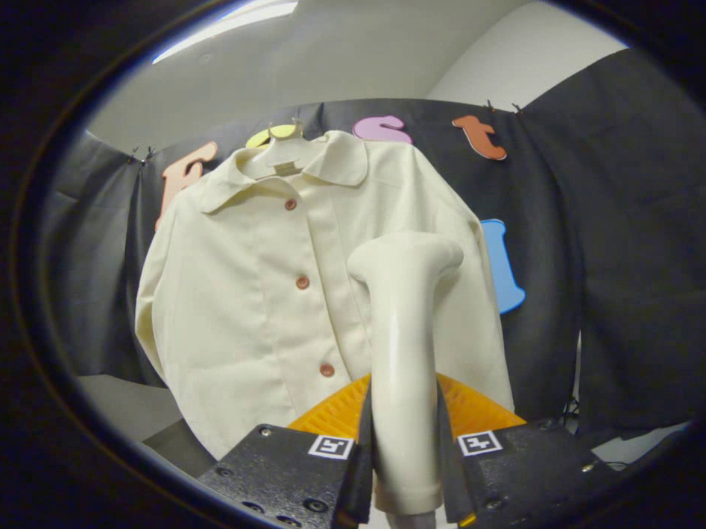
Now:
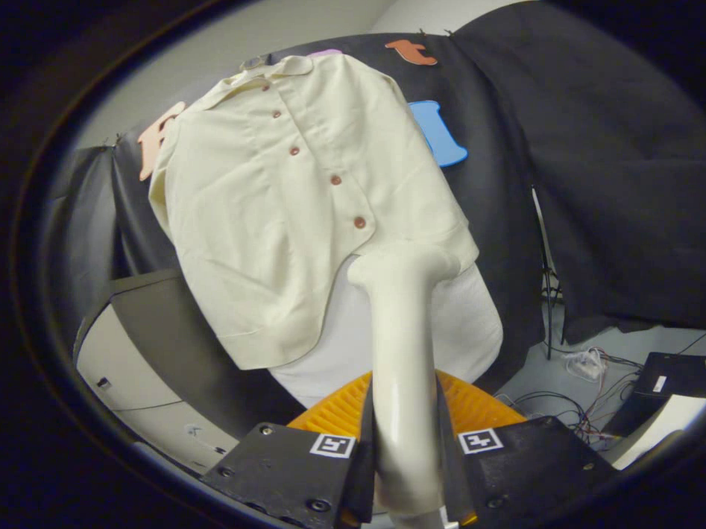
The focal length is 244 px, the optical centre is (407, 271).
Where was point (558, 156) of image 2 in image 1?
[615, 291]
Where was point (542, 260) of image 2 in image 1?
[569, 392]
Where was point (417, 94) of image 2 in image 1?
[484, 207]
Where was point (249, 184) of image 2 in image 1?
[259, 388]
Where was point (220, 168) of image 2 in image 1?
[217, 344]
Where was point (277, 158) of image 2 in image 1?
[298, 361]
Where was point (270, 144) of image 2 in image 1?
[288, 333]
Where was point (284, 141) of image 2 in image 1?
[309, 332]
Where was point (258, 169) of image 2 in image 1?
[271, 370]
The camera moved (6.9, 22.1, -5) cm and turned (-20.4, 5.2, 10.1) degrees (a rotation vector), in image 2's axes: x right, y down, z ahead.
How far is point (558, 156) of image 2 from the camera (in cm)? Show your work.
Same point in image 1: (615, 291)
Lens distortion: too large to triangulate
Depth by eye ≈ 66.1 cm
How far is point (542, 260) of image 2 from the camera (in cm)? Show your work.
Same point in image 1: (569, 392)
Lens distortion: too large to triangulate
Depth by eye ≈ 98.2 cm
